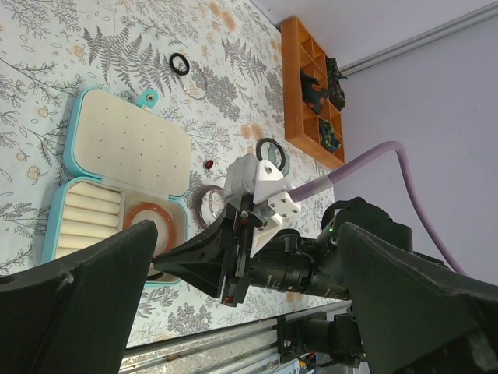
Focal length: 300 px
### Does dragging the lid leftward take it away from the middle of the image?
yes

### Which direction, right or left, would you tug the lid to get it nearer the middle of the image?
right

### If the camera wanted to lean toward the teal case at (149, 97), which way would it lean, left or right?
left

